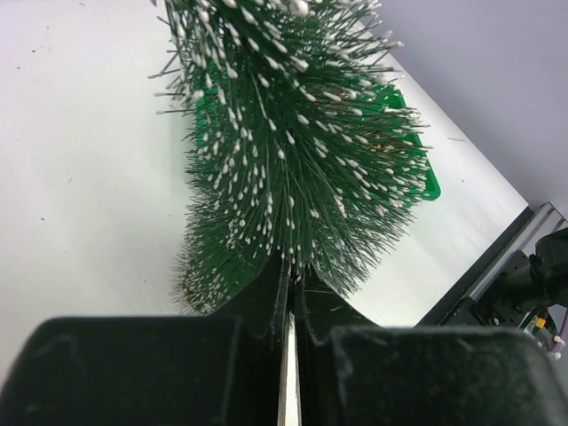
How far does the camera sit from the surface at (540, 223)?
Roughly 70.2 cm from the viewpoint.

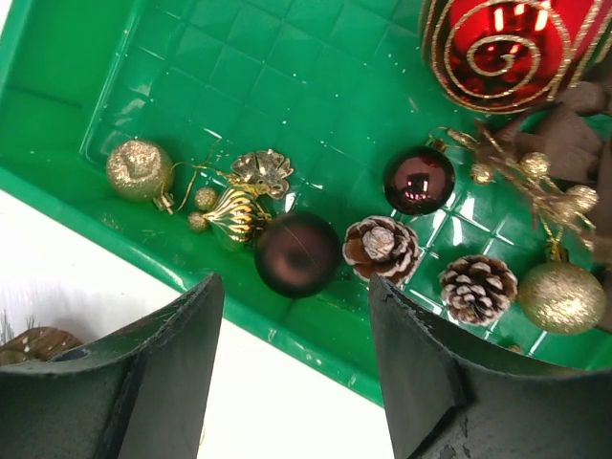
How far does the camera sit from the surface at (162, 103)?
Roughly 23.1 cm from the viewpoint.

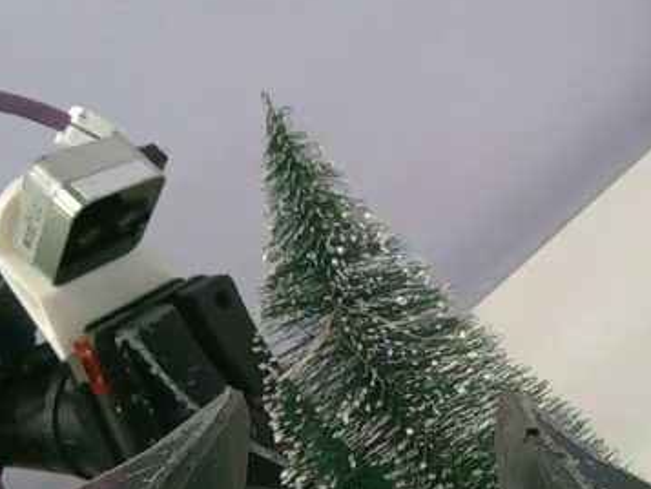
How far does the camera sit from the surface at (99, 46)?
Roughly 62.2 cm from the viewpoint.

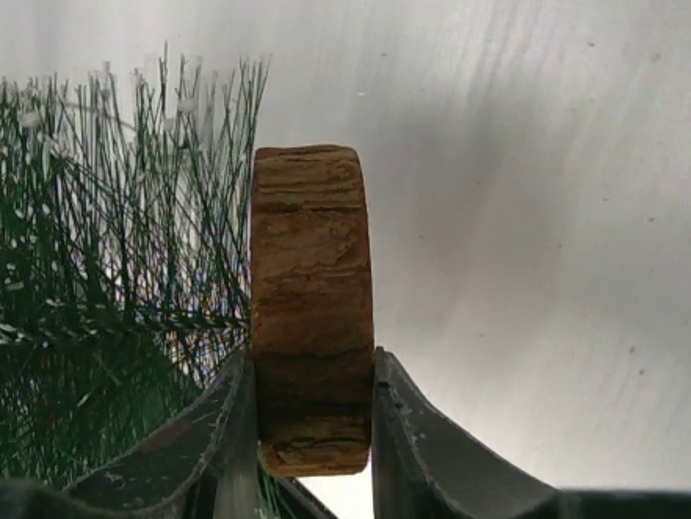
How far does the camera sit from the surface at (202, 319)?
Roughly 16.7 cm from the viewpoint.

